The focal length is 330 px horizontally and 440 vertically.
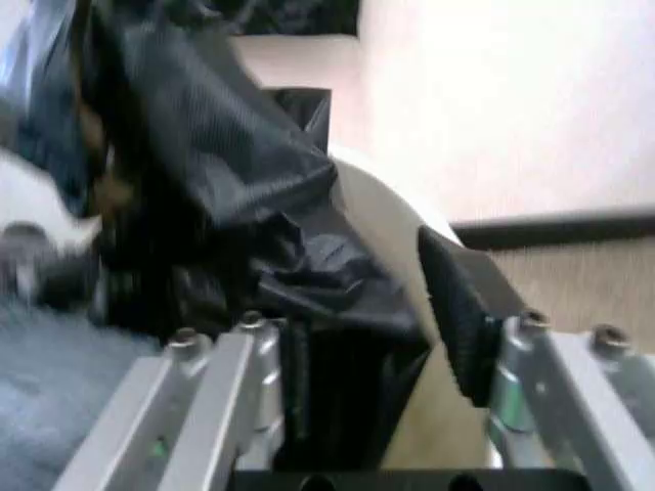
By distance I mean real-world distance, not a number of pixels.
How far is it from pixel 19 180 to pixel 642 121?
90.4 centimetres

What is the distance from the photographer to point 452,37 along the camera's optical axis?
39.6 cm

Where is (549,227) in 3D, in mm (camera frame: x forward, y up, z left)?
(535, 24, -370)

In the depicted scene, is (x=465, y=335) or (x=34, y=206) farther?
(x=34, y=206)

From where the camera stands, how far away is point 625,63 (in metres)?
0.410

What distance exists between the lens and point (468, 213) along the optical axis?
0.527 m

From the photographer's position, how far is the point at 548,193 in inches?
20.04

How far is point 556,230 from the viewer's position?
538 millimetres

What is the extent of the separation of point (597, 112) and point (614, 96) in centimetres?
2.1

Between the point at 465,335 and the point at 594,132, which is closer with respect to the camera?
the point at 465,335

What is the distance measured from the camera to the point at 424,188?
50.5cm

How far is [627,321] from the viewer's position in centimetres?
49.6

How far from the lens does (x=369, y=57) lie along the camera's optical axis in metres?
0.409

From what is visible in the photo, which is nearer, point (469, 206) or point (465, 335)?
point (465, 335)

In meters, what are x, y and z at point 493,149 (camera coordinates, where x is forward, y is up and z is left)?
(0.471, 0.104, -0.245)

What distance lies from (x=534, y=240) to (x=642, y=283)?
0.180 metres

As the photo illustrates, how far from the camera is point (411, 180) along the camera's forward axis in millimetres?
499

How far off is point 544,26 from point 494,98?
3.03 inches

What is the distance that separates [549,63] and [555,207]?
18.7 centimetres

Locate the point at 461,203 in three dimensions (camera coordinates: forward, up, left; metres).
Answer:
(0.518, 0.052, -0.217)

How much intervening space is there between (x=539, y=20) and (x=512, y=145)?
124 millimetres
